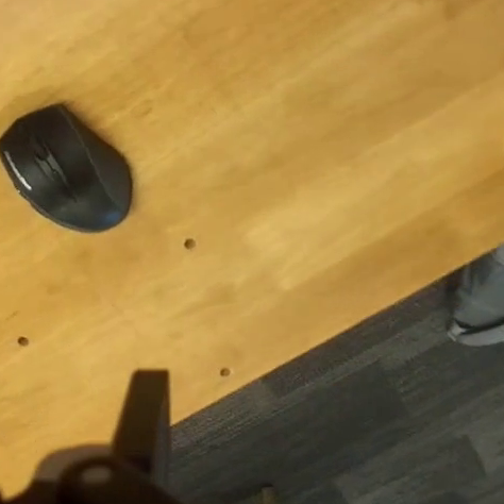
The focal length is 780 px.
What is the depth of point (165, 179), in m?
0.582
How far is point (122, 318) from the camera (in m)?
0.643
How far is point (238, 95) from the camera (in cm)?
55.6
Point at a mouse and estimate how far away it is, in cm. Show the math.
Position in the image: (66, 167)
Edges: (12, 123), (121, 221)
Apparent span = sqrt((121 - 12)^2 + (221 - 123)^2) = 147 px
Actual span: about 10.1 cm
Distance = focal length * actual span / apparent span = 780 * 10.1 / 147 = 53.6 cm
